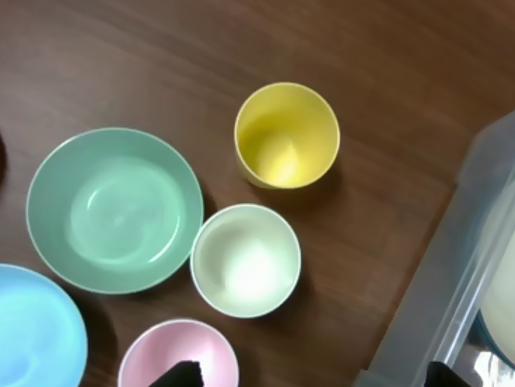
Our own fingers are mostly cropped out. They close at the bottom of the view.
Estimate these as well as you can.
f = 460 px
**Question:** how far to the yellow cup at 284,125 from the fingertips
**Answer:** 12.5 in

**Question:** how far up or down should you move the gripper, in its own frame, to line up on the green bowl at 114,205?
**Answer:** 3.0 in down

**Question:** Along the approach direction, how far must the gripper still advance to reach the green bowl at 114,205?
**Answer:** 10.4 in

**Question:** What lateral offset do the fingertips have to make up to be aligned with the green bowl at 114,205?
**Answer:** 6.5 in left

